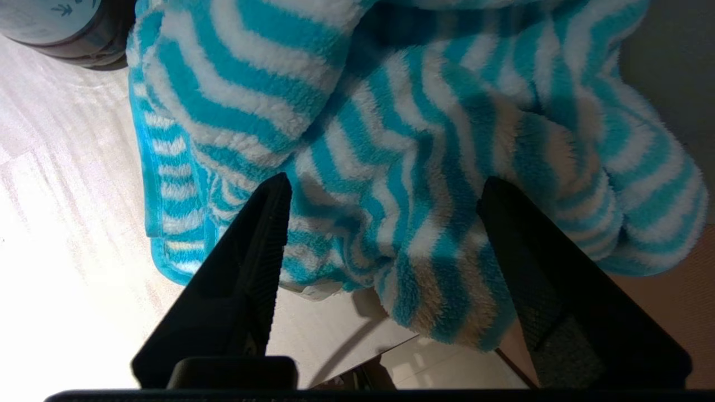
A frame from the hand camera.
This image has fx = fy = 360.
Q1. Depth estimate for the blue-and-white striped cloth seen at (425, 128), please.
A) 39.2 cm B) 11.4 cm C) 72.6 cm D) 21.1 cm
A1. B

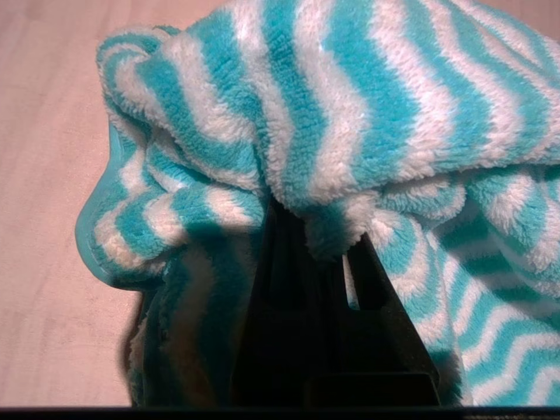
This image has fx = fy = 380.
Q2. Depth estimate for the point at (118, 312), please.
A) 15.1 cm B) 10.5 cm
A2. A

